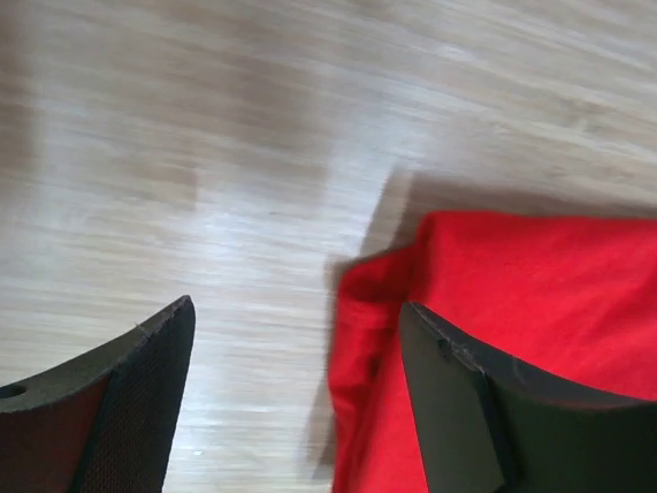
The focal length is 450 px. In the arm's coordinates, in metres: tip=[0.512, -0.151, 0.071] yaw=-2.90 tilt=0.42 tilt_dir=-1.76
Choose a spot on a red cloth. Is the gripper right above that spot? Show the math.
Red cloth: pixel (574, 294)
Spot straight below the gripper: (279, 237)
Error right in the image ≈ 0.137 m
Error up in the image ≈ -0.032 m
Image right, in the arm's axes = (cos(yaw), sin(yaw)) = (cos(-2.90), sin(-2.90)) = (-0.971, -0.239)
Image up, in the arm's axes = (-sin(yaw), cos(yaw)) = (0.239, -0.971)
Move = error right × image right + error up × image up = 0.137 × (-0.971, -0.239) + (-0.032) × (0.239, -0.971) = (-0.141, -0.002) m
Target = tip + move = (0.512, -0.151) + (-0.141, -0.002) = (0.371, -0.153) m
Distance to move = √((-0.141)² + (-0.002)²) = 0.141 m
Lined up (within 0.02 m)? 0.141 ≥ 0.02, so no
